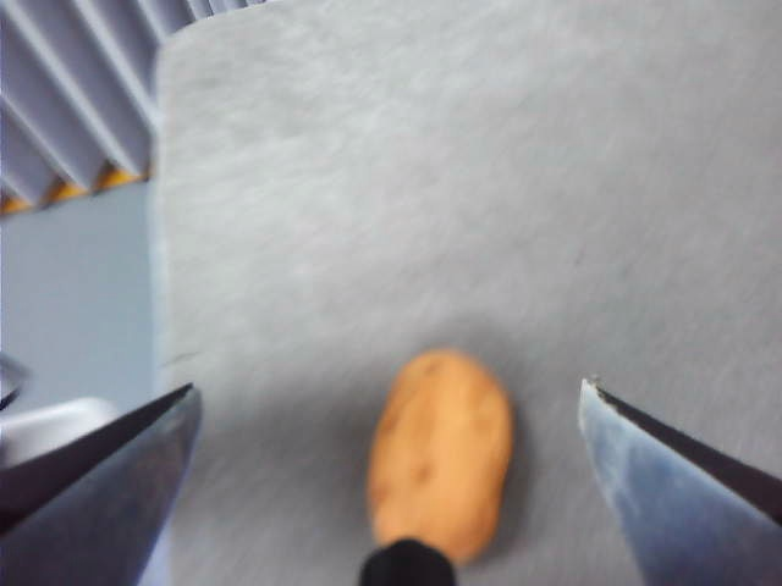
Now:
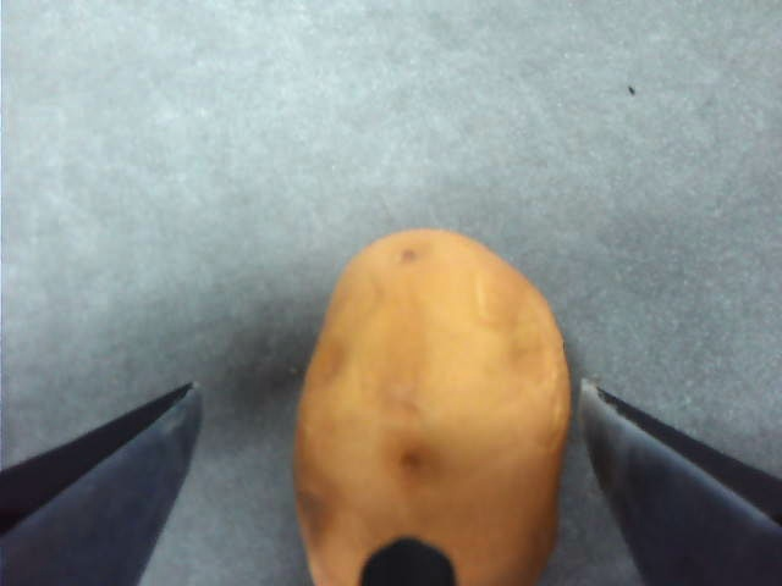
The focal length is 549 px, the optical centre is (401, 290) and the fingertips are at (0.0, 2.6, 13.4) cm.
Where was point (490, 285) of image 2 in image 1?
[469, 387]
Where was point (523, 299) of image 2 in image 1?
[484, 396]
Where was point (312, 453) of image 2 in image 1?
[376, 469]
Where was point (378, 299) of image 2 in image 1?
[412, 394]
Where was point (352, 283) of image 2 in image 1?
[400, 385]
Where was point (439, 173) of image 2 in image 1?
[456, 311]
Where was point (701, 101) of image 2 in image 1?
[623, 269]
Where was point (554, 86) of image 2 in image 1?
[529, 258]
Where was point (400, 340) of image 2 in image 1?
[422, 414]
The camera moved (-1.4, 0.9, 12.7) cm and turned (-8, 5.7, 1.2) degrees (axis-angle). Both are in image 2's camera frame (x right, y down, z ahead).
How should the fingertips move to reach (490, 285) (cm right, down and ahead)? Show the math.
Same point in image 1: (469, 387)
Lens distortion: small
With the camera's turn undone = (469, 387) rotated by (8, -5.7, -1.2) degrees = (415, 308)
Shift in x = 415 - 490 = -75 px
Pixels from centre = 415 - 401 = 14 px
Depth = (focal length * move right - pixels from centre * move ahead) / shift = (549 * (-1.4) - 14 * 12.7) / (-75) = (-768.6 - 177.8) / (-75) = -946.4 / (-75) = 12.6 cm
Right of the camera = (x - centre x) * depth / focal length = (490 - 401) * 12.6 / 549 = 2.0 cm
Down from the camera = (y - centre y) * depth / focal length = (285 - 290) * 12.6 / 549 = -0.1 cm
Offset = (right, down, depth) - fingertips = (2.0, -0.1, 12.6) - (0.0, 2.6, 13.4) = (2.0, -2.7, -0.8) cm
Between the fingers? no
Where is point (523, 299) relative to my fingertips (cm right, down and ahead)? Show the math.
Same point in image 1: (484, 396)
Lens distortion: small
With the camera's turn undone = (484, 396) rotated by (8, -5.7, -1.2) degrees = (429, 316)
Shift in x = 429 - 523 = -94 px
Pixels from centre = 429 - 401 = 28 px
Depth = (focal length * move right - pixels from centre * move ahead) / shift = (549 * (-1.4) - 28 * 12.7) / (-94) = (-768.6 - 355.6) / (-94) = -1124.2 / (-94) = 12.0 cm
Right of the camera = (x - centre x) * depth / focal length = (523 - 401) * 12.0 / 549 = 2.7 cm
Down from the camera = (y - centre y) * depth / focal length = (299 - 290) * 12.0 / 549 = 0.2 cm
Offset = (right, down, depth) - fingertips = (2.7, 0.2, 12.0) - (0.0, 2.6, 13.4) = (2.7, -2.4, -1.4) cm
Between the fingers? no
